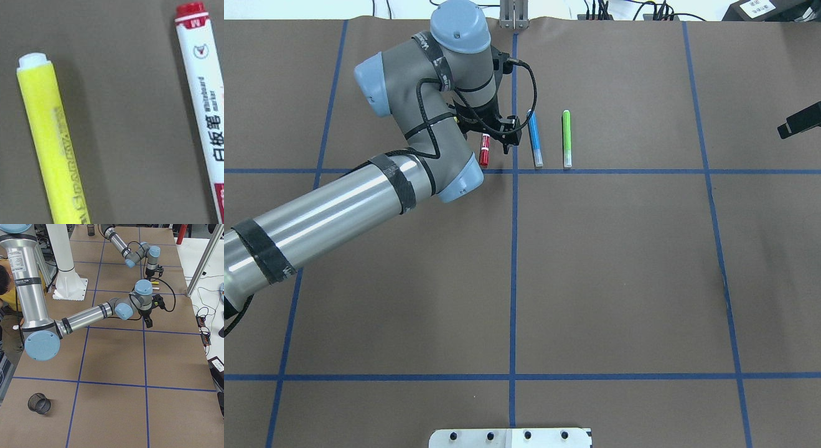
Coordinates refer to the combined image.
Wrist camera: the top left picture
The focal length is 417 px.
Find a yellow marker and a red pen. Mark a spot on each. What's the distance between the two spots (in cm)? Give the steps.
Yellow marker: at (61, 171), depth ≈ 17.1 cm
Red pen: at (218, 144), depth ≈ 17.2 cm
Difference in the image plane ≈ 6.5 cm
Depth difference = 17.2 - 17.1 = 0.1 cm
Total distance = √(difference in the image plane² + depth difference²) = √(6.5² + 0.1²) = 6.5 cm
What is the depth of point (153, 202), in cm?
18.5
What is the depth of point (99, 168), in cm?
18.4
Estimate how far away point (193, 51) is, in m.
0.171
